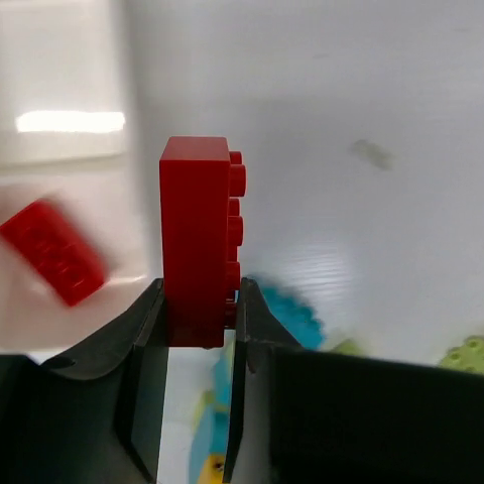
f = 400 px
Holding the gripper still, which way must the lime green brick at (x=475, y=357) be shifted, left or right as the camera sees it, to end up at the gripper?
left
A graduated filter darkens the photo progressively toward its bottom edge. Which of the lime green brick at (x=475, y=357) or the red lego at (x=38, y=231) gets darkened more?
the lime green brick
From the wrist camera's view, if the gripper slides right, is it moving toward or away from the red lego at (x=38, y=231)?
away from
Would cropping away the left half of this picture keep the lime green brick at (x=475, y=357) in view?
yes
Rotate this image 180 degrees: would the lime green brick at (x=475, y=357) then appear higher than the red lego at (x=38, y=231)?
yes
